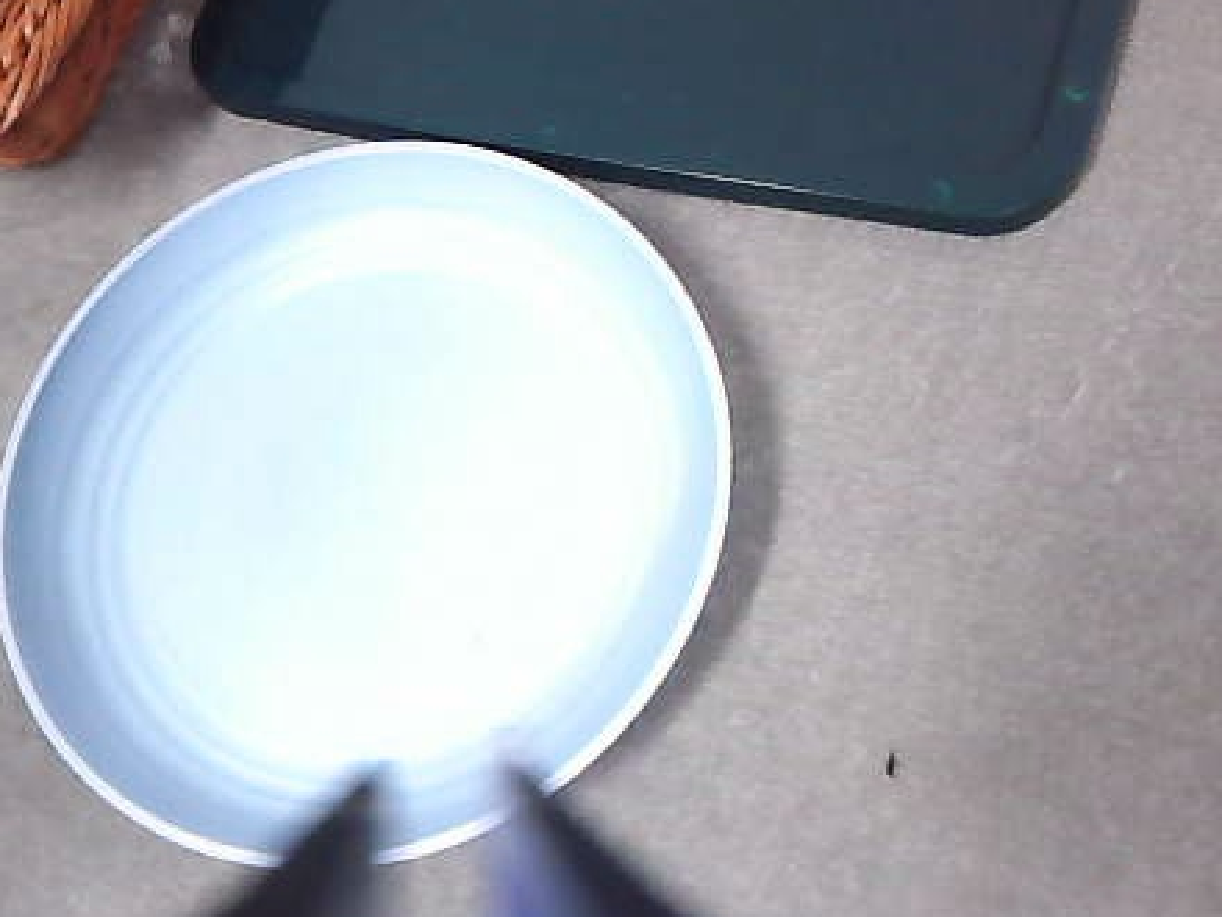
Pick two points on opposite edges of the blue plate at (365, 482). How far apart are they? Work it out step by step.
Real size ≈ 17.3 cm
Edge pixels: (362, 145), (362, 768)
Size in the image = 768 - 145 = 623 px
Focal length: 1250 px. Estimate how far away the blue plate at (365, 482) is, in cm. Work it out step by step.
Depth = focal length · real size / size in the image = 1250 · 17.3 / 623 = 34.7 cm
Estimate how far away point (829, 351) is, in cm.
32.8
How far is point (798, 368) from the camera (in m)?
0.329
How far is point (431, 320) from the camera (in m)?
0.361
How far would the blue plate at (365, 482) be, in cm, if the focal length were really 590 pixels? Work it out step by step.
Depth = focal length · real size / size in the image = 590 · 17.3 / 623 = 16.4 cm
